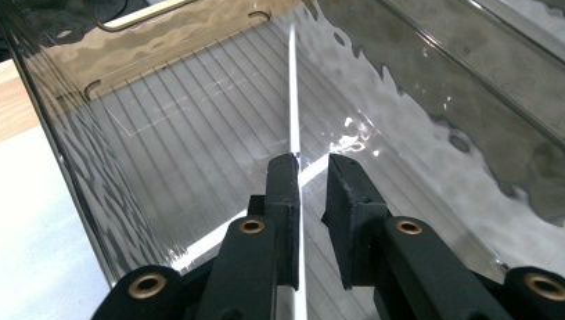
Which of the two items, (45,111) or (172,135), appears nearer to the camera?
(45,111)

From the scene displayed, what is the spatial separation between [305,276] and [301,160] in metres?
0.069

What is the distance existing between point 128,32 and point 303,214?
0.165 metres

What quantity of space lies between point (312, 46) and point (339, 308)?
17.3 cm

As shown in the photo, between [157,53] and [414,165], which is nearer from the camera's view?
[414,165]

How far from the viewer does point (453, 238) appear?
0.564 ft

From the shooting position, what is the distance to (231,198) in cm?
17.9

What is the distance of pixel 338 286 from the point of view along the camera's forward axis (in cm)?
15.8

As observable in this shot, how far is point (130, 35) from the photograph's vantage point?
0.658ft

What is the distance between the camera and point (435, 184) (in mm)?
184

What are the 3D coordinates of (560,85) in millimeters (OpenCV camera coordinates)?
(126, -34, 134)

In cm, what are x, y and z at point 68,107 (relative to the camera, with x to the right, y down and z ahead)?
(-10.6, -2.6, 14.8)

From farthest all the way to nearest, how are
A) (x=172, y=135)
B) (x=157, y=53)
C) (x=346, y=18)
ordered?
1. (x=157, y=53)
2. (x=172, y=135)
3. (x=346, y=18)

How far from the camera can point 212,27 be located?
0.227 metres

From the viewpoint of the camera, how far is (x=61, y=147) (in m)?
0.105

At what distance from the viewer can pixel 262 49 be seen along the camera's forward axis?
23.0cm

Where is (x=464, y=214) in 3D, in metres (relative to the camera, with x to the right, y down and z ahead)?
(0.110, 0.033, 0.179)

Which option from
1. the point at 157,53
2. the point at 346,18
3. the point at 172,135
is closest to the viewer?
the point at 346,18

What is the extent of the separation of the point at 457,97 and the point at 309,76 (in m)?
0.106

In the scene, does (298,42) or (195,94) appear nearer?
(195,94)

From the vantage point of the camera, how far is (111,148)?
0.625 ft

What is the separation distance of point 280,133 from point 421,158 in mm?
90

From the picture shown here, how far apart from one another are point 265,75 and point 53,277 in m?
0.175
